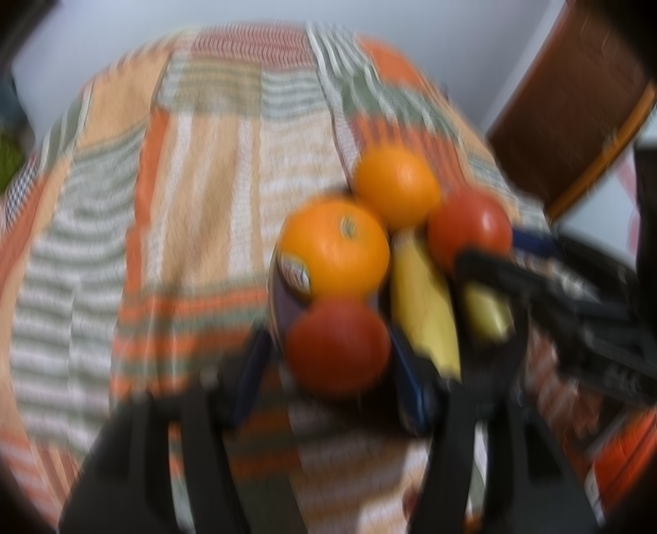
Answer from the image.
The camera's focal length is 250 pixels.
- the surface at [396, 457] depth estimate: 4.5 in
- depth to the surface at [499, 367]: 5.4 in
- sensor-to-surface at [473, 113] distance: 58.0 in
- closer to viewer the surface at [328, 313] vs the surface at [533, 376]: The surface at [328, 313]
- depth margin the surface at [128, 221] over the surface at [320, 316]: 2.1 in
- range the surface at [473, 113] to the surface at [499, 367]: 82.5 in
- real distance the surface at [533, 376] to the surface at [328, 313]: 7.9 in
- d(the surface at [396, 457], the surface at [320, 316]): 4.1 in
